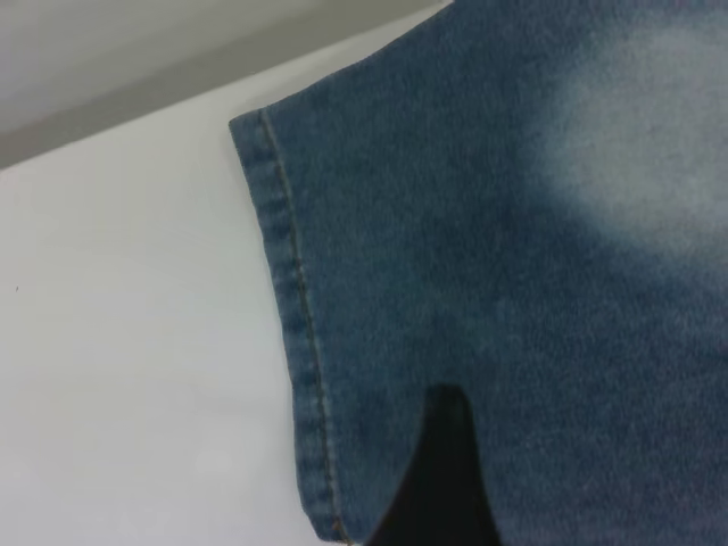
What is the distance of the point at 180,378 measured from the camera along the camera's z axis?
0.307 metres

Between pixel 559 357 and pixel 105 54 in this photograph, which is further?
pixel 105 54

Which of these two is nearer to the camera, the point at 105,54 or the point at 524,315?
the point at 524,315

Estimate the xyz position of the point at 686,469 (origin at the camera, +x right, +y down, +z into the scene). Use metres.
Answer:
(0.108, 0.065, 0.241)

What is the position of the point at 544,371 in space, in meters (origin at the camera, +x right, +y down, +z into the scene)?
(0.062, 0.033, 0.251)

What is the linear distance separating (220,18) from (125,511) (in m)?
0.226

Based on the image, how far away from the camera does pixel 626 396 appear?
24.5cm

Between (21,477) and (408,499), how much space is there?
288 mm

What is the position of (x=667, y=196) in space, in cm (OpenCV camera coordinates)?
(10.5, -3.0, 25.0)

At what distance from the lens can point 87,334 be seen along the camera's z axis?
0.317 m

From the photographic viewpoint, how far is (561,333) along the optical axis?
252mm

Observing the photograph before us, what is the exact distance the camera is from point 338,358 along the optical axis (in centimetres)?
28.0

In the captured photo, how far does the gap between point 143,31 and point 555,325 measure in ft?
0.761

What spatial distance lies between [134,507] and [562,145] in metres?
0.234

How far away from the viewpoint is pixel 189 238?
311 mm

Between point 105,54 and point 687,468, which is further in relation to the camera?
point 105,54

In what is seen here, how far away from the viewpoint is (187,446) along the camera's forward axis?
0.999ft

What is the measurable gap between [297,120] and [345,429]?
0.129 metres

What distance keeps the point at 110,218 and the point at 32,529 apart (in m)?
0.144

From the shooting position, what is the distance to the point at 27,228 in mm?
327

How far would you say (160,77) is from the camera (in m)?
0.334
